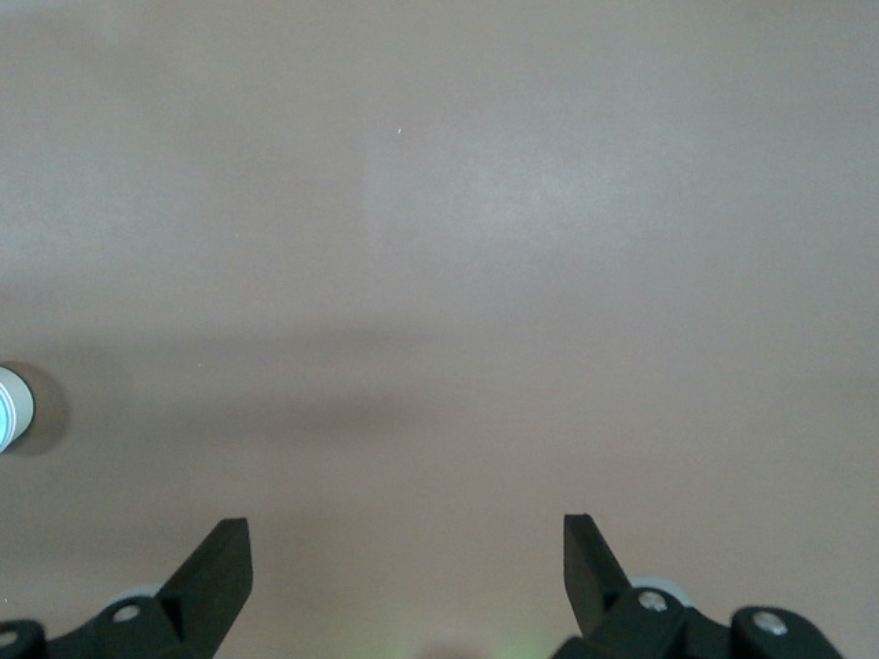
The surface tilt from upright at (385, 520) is 90°.
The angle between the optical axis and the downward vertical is 8°.
